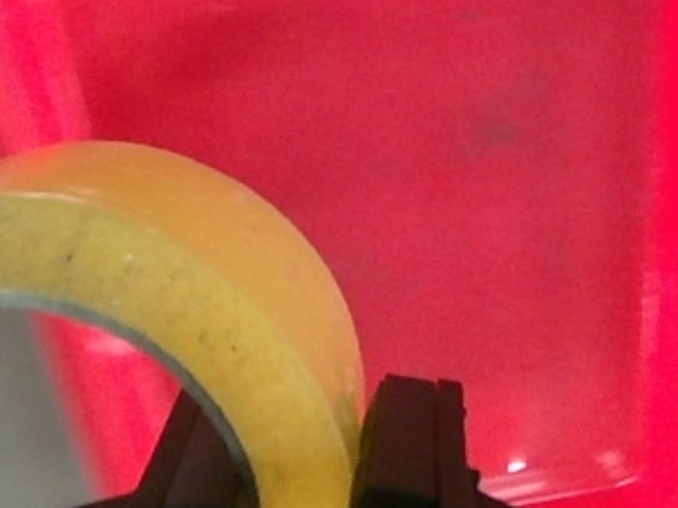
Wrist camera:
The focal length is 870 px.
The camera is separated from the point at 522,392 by 40 centimetres.
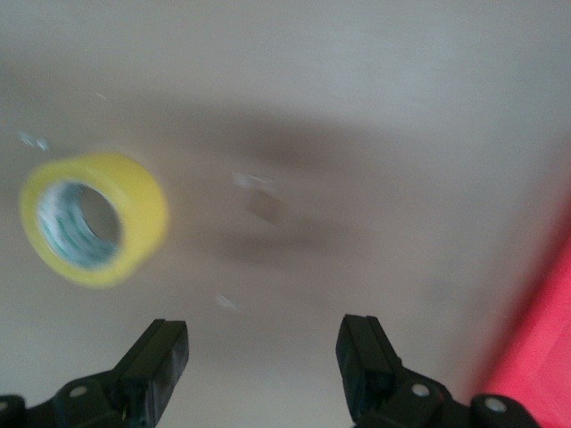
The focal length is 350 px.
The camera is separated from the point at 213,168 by 30 centimetres.
